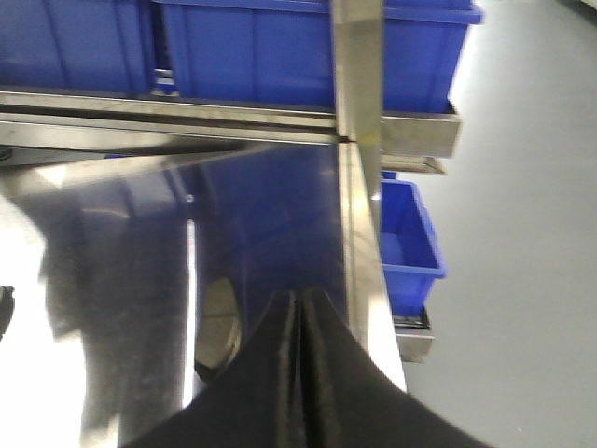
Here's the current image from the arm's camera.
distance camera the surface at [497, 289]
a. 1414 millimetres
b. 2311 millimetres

a. 1414 millimetres

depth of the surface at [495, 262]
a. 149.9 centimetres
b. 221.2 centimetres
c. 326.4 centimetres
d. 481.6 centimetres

a. 149.9 centimetres

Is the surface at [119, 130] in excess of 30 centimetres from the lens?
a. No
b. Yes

b. Yes

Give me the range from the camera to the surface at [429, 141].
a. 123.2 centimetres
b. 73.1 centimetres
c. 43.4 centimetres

b. 73.1 centimetres

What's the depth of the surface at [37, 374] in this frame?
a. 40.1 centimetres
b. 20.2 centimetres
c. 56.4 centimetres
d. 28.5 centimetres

a. 40.1 centimetres

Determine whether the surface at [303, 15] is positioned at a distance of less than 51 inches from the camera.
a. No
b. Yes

b. Yes

